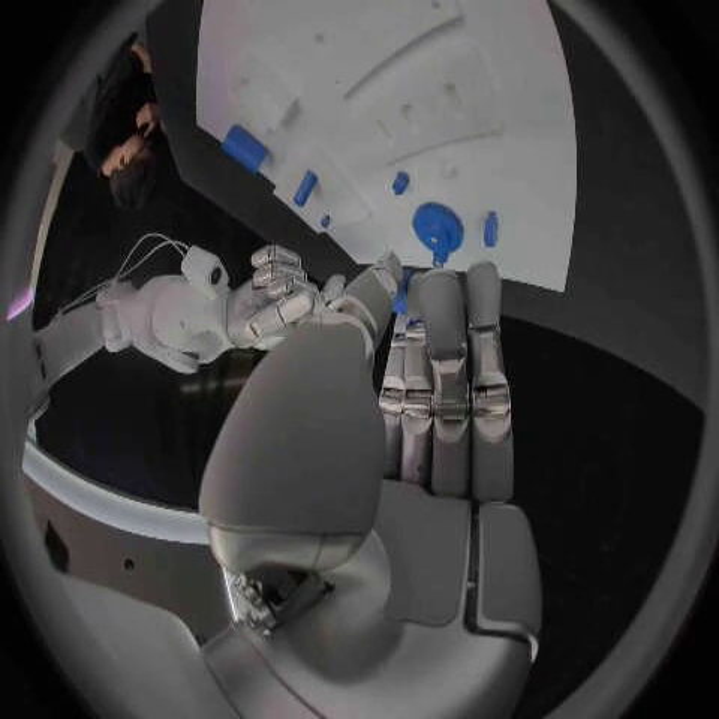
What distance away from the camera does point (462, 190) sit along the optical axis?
5.84 inches

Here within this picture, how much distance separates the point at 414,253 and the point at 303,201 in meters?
0.170

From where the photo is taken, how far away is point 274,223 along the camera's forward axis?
44.6cm

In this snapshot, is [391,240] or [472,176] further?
[391,240]

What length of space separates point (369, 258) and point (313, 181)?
0.187m

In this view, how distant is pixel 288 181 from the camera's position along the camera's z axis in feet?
0.800

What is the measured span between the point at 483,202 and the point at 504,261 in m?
0.070

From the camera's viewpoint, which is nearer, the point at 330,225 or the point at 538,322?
the point at 538,322

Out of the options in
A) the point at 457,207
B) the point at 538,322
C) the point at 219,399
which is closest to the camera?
the point at 457,207

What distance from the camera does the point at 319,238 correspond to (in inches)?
16.57

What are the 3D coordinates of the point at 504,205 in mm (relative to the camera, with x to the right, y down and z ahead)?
(124, -108, 133)

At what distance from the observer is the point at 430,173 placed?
5.90 inches

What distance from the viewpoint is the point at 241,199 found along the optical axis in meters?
0.382

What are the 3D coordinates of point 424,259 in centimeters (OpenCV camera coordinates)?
(9.3, -12.1, 28.6)

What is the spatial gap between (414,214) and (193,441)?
134.6cm

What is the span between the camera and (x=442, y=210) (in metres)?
0.176

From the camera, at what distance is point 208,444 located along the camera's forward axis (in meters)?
0.982

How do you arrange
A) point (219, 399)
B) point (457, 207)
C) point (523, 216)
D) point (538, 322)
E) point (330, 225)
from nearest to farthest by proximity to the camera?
point (523, 216) → point (457, 207) → point (538, 322) → point (330, 225) → point (219, 399)

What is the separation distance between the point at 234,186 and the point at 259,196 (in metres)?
0.074

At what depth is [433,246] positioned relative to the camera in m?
0.216

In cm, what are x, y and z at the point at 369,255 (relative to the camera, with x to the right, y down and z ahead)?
(1.2, -15.9, 36.8)

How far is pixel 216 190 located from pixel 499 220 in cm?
60.7
